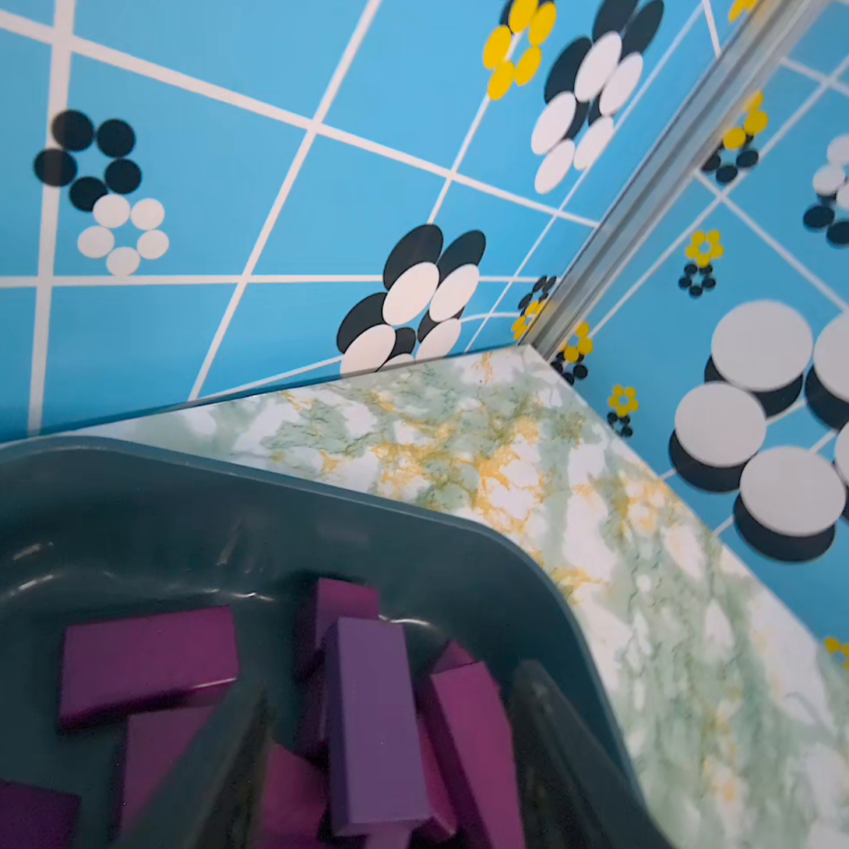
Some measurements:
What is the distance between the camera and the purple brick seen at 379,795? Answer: ~16.6 centimetres.
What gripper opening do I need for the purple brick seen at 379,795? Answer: ~3.1 centimetres.
